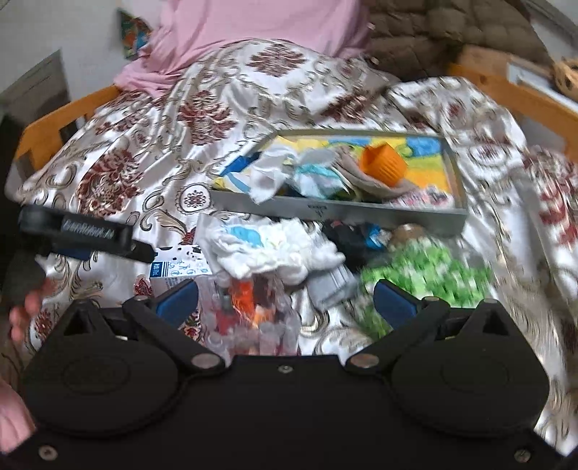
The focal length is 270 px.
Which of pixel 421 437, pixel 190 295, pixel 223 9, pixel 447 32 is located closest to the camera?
pixel 421 437

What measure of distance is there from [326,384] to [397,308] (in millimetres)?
62

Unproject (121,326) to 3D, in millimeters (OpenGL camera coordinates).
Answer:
(-57, -34, -73)

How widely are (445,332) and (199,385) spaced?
76mm

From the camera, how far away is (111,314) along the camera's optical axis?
2.96 inches

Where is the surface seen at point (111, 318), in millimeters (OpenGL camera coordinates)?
(-60, -32, -73)

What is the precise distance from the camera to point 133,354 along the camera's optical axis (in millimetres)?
52

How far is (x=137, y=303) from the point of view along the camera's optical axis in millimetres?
80

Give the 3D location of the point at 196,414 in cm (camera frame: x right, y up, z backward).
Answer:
(-1.8, -3.7, -4.0)

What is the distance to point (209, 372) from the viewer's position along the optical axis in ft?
0.174

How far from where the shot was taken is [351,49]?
2.696ft

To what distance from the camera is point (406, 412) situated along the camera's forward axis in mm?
39

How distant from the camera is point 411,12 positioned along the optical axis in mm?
543

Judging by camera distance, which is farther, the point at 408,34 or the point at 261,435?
the point at 408,34

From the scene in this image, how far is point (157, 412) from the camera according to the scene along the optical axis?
0.038 meters

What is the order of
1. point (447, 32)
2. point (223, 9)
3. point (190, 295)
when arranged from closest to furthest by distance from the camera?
point (190, 295) → point (447, 32) → point (223, 9)

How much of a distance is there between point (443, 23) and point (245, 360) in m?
0.863

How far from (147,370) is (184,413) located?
1.4cm

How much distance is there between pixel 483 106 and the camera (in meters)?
0.410

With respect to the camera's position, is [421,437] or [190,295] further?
[190,295]

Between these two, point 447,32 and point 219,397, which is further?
point 447,32

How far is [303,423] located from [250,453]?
0.012m
